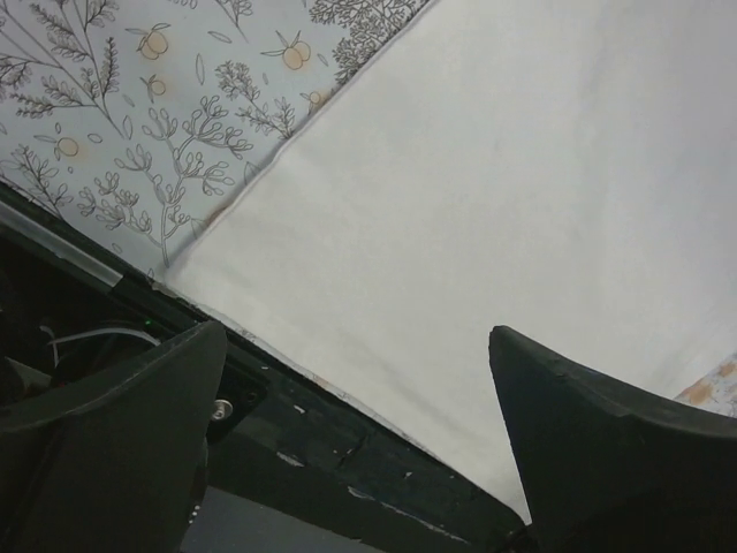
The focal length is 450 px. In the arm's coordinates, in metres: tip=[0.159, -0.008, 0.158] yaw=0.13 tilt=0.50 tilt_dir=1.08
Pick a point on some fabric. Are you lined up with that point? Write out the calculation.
Fabric: at (525, 169)
Going straight down, the gripper lands at: (285, 204)
Offset right in the picture ≈ 0.162 m
Offset up in the picture ≈ 0.012 m
Picture right, in the arm's axes = (cos(yaw), sin(yaw)) = (cos(0.13), sin(0.13)) = (0.992, 0.130)
Picture up, in the arm's axes = (-sin(yaw), cos(yaw)) = (-0.130, 0.992)
Move = offset right × picture right + offset up × picture up = 0.162 × (0.992, 0.130) + 0.012 × (-0.130, 0.992) = (0.159, 0.033) m
New position = tip + move = (0.159, -0.008) + (0.159, 0.033) = (0.318, 0.025) m
Distance to move = √(0.159² + 0.033²) = 0.162 m
Lined up (within 0.02 m)? 0.162 ≥ 0.02, so no
